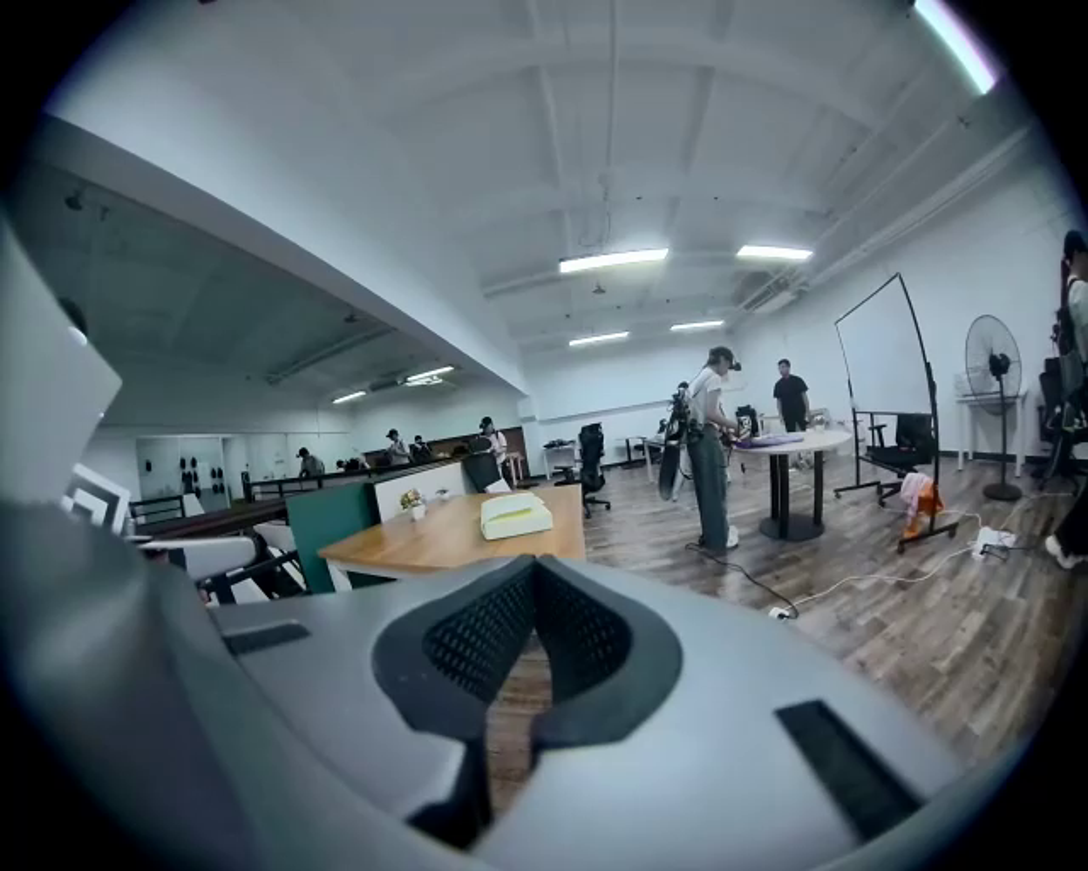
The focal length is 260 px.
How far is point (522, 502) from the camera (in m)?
0.975
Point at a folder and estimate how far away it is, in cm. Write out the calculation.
Position in the image: (514, 518)
Edge pixels: (481, 520), (548, 509)
Apparent size = √((548 - 481)² + (520 - 509)²) = 68 px
Actual size ≈ 24.3 cm
Depth = focal length · actual size / apparent size = 260 · 24.3 / 68 = 92.9 cm
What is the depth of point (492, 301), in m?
3.938
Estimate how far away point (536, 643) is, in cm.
112.0
